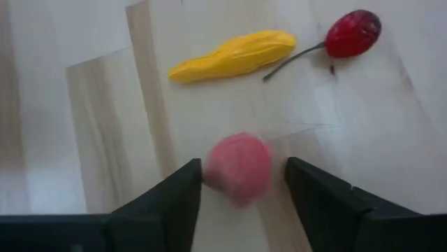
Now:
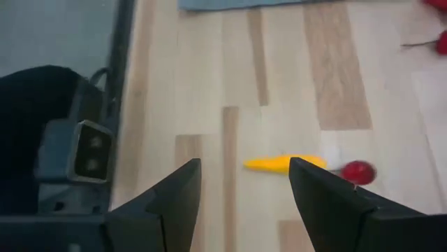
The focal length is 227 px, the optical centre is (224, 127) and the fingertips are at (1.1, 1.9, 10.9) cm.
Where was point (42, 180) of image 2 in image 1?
out of view
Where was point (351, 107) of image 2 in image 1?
out of view
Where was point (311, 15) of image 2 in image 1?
out of view
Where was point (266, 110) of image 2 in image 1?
out of view
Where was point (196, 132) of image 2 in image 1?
[94, 56]
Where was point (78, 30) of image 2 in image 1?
out of view
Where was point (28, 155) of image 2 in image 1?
out of view
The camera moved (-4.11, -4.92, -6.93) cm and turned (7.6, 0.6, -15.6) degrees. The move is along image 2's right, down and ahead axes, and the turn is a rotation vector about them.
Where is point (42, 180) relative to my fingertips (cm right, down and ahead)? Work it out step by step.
Match in image 1: out of view, so can't triangulate
Depth by eye ≈ 15.0 cm
Right of the camera ≈ -12.2 cm
Down from the camera ≈ 3.6 cm
From the fingertips = (right, down, depth) - fingertips = (-12.2, 3.6, 15.0) - (1.1, 1.9, 10.9) = (-13.3, 1.7, 4.1) cm
If I closed now, would that point be between the fingertips? no
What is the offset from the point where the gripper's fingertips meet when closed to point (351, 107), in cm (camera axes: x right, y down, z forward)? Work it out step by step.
Match in image 1: out of view, so can't triangulate
Depth by eye ≈ 20.5 cm
Right of the camera = (x - centre x) × depth / focal length = (351 - 224) × 20.5 / 227 = 11.5 cm
Down from the camera = (y - centre y) × depth / focal length = (107 - 127) × 20.5 / 227 = -1.8 cm
From the fingertips = (right, down, depth) - fingertips = (11.5, -1.8, 20.5) - (1.1, 1.9, 10.9) = (10.4, -3.7, 9.6) cm
If I closed now, would that point be between the fingertips? no
